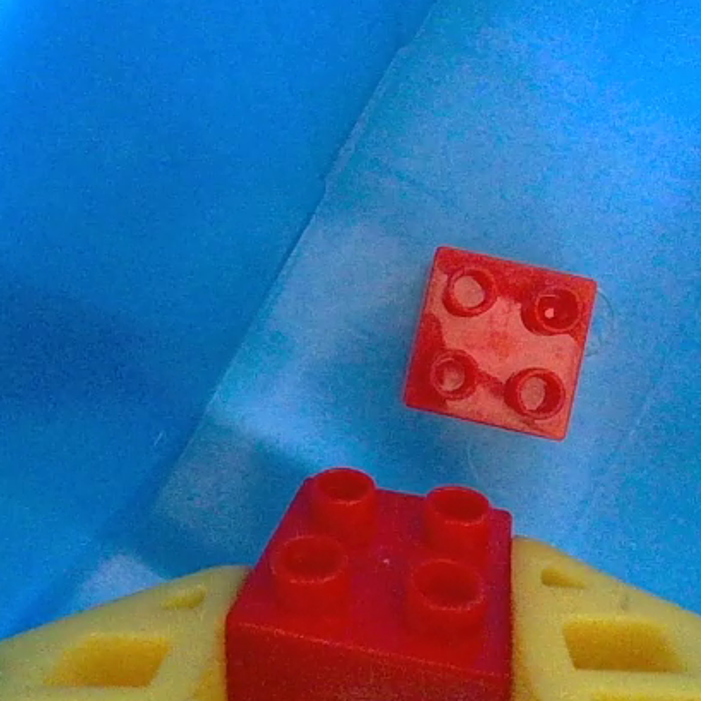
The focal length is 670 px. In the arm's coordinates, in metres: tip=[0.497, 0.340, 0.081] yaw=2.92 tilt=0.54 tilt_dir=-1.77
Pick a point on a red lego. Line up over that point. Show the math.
Red lego: at (369, 623)
Going straight down, the gripper lands at: (361, 590)
Gap right in the image ≈ 0.002 m
Gap up in the image ≈ 0.002 m
Image right, in the arm's axes = (cos(yaw), sin(yaw)) = (cos(2.92), sin(2.92)) = (-0.976, 0.220)
Image up, in the arm's axes = (-sin(yaw), cos(yaw)) = (-0.220, -0.976)
Move = gap right × image right + gap up × image up = 0.002 × (-0.976, 0.220) + 0.002 × (-0.220, -0.976) = (-0.002, -0.002) m
Goal = tip + move = (0.497, 0.340) + (-0.002, -0.002) = (0.495, 0.338) m
Distance to move = √((-0.002)² + (-0.002)²) = 0.003 m
Lined up already (within 0.02 m)? 0.003 < 0.02, so yes
